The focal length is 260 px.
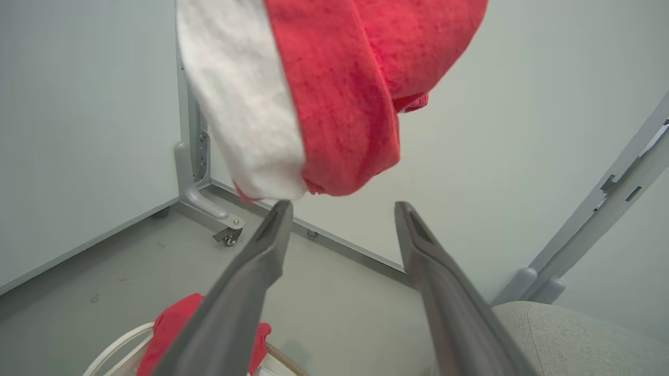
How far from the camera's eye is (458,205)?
1.996ft

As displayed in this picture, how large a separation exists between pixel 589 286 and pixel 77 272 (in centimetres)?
119.8

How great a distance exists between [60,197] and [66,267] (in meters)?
0.227

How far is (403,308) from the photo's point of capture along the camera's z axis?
0.704 m

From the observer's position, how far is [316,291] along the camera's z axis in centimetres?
68.6

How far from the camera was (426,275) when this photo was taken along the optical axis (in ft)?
0.246

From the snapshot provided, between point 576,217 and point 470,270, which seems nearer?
point 576,217

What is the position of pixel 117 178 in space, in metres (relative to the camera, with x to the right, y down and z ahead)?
(-0.480, -0.019, 0.553)

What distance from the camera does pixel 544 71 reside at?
455mm

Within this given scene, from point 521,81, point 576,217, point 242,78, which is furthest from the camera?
point 576,217

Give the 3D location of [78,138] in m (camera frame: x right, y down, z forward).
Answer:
(-0.473, -0.092, 0.452)

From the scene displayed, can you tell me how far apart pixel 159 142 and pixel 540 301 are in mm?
1014

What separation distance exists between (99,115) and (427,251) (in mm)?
635

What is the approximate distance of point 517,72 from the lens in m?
0.470

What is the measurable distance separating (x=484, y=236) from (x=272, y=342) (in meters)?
0.546

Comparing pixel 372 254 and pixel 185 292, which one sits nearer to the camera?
pixel 185 292

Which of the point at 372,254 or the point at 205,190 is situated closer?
the point at 372,254

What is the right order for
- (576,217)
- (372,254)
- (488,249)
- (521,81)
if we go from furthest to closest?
(372,254) → (488,249) → (576,217) → (521,81)

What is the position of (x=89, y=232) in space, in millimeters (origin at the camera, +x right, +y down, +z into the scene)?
(-534, 99, 535)

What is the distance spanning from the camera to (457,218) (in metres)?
0.620

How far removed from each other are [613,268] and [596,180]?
0.730 feet

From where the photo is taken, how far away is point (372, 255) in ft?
2.472

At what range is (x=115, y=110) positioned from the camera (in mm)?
493
